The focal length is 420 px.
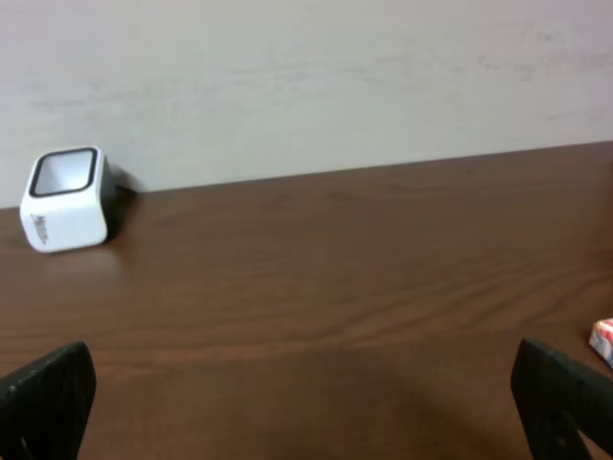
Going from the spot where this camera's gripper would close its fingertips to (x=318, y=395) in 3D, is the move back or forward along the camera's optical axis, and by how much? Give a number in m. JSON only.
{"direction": "forward", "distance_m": 0.195}

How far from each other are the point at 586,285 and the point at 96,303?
0.453 meters

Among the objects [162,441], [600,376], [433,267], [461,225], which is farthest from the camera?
[461,225]

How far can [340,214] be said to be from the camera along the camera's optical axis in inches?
20.11

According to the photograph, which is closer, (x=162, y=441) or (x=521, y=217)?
(x=162, y=441)

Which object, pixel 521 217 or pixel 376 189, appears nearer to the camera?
pixel 521 217

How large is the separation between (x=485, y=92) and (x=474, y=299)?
0.358 meters

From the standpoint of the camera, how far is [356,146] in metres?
0.608

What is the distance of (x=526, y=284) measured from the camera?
1.226ft

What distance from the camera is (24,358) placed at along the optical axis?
13.48 inches

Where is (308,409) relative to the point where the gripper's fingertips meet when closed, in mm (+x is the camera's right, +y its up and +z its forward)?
(3, -87, 186)

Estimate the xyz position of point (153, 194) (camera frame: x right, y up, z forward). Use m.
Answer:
(-0.226, 0.052, 0.608)

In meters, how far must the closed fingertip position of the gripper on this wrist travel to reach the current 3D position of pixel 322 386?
0.216

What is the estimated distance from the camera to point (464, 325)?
0.336 meters

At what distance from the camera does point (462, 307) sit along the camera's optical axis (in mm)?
354

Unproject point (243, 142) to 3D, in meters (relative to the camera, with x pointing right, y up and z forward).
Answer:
(-0.090, 0.124, 0.587)

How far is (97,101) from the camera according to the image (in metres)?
0.533

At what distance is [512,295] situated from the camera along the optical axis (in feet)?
1.187

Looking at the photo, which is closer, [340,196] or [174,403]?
[174,403]

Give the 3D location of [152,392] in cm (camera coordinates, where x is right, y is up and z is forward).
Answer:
(-11.3, -12.0, 30.2)

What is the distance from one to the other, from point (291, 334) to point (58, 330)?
8.44 inches

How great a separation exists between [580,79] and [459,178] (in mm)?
233

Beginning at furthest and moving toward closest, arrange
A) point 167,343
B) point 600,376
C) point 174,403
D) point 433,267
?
1. point 433,267
2. point 167,343
3. point 174,403
4. point 600,376

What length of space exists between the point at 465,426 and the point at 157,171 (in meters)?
0.503

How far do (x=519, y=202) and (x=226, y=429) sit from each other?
41.9cm

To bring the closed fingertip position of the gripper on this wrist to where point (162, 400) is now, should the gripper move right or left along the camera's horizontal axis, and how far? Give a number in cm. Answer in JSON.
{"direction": "left", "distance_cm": 10.2}

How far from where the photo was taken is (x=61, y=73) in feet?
1.676
